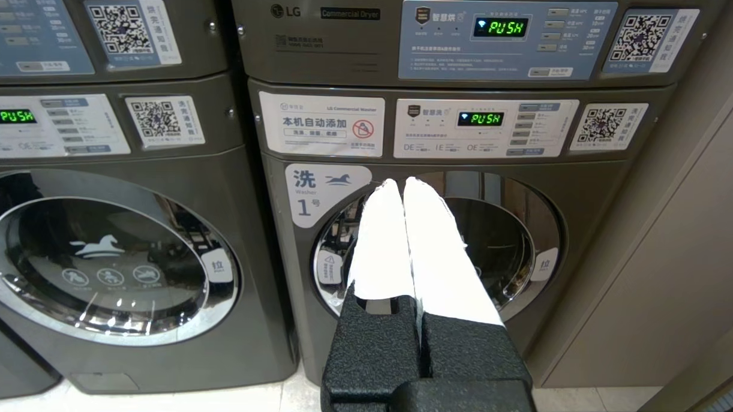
Can you tell if the surface at (708, 149) is more than 10 inches away from the camera?
Answer: Yes.
How much farther into the scene does the surface at (120, 364) lie than the surface at (110, 28), in inches?
Answer: Approximately 20.9 inches.
What's the range from the camera to the surface at (248, 328), in inches?
Answer: Approximately 39.1 inches.
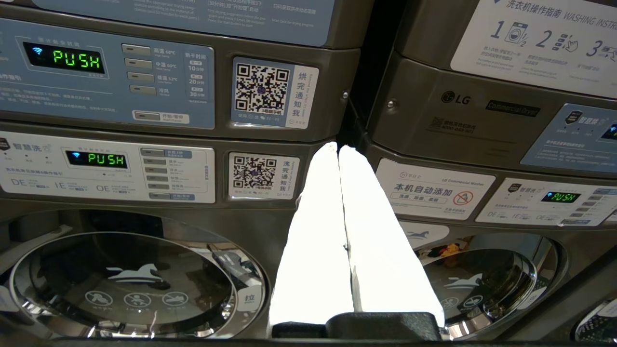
Can you tell if the surface at (404, 15) is more than 20 inches away from the camera?
Answer: No.
How much farther into the scene does the surface at (596, 214) lie than the surface at (180, 40), in inches?
Answer: Approximately 10.4 inches.
What's the range from the camera to the surface at (439, 36), in inches?
Answer: Approximately 14.1 inches.
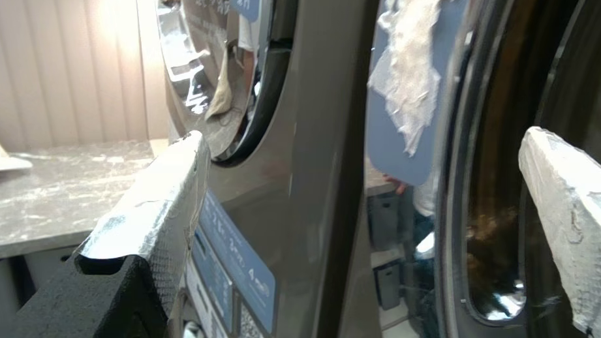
Can you tell if the surface at (286, 327) is more than 26 inches away from the camera?
Answer: No.
How much farther into the scene does the surface at (244, 6) lie than the surface at (451, 14), in inches?
Answer: Approximately 10.3 inches.
What's the range from the camera to the surface at (110, 74), in inches?
Answer: Approximately 58.0 inches.
